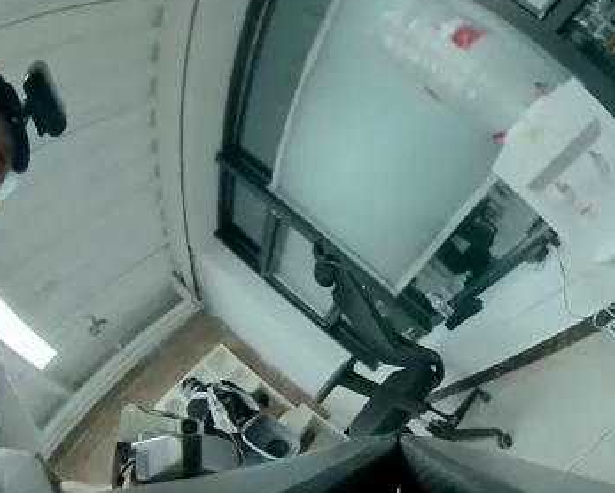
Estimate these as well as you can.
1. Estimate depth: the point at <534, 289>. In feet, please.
2.8
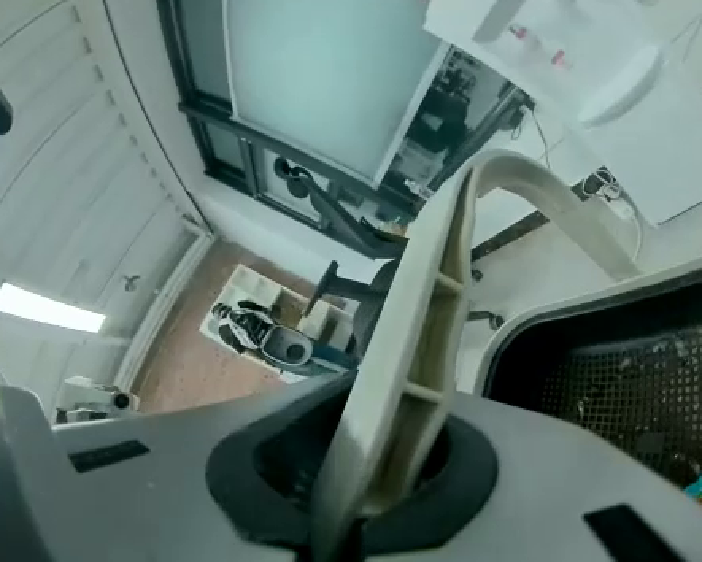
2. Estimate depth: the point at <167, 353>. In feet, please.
9.2
